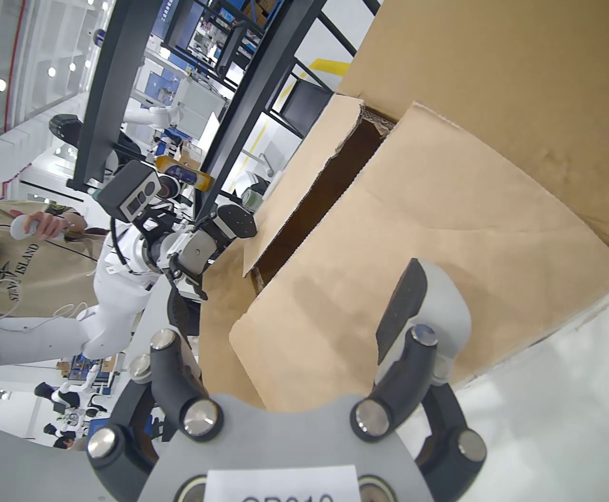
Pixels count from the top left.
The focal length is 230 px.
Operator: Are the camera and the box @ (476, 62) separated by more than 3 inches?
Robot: yes
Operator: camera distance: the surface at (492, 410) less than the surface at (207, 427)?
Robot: no
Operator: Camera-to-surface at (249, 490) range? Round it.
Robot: 2 inches
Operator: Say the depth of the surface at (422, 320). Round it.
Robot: 3 inches
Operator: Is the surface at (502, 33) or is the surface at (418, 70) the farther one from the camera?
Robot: the surface at (418, 70)
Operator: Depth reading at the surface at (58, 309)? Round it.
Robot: 25 inches
